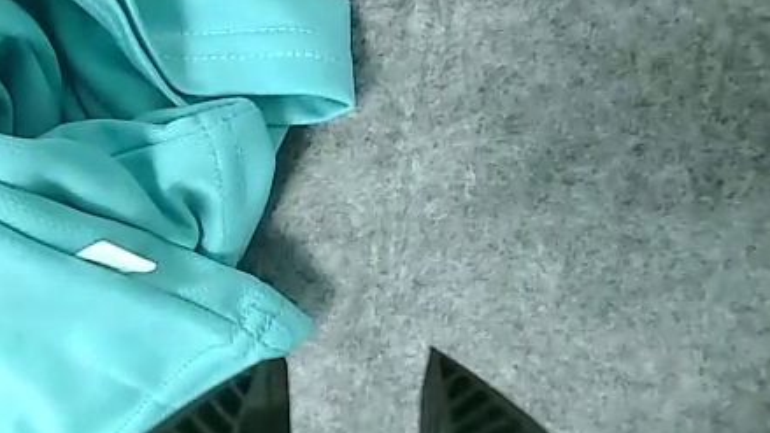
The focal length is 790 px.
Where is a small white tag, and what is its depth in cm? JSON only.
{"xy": [102, 253], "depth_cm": 18.0}
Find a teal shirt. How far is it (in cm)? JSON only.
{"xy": [25, 79], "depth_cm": 19.8}
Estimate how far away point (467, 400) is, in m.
0.116
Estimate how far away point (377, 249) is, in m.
0.227
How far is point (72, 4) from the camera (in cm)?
19.9
